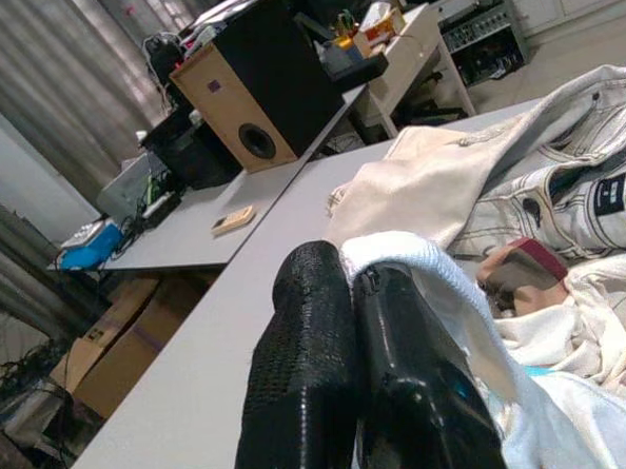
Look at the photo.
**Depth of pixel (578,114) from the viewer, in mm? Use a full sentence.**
The estimated depth of pixel (578,114) from the camera is 455 mm.

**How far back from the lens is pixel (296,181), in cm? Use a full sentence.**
The depth of pixel (296,181) is 90.6 cm.

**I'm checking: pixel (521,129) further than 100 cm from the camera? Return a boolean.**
false

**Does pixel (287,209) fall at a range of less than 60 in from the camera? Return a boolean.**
true

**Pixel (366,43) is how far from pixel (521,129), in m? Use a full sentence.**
Measured in 3D, the distance from pixel (521,129) to pixel (366,43) is 0.938 m.

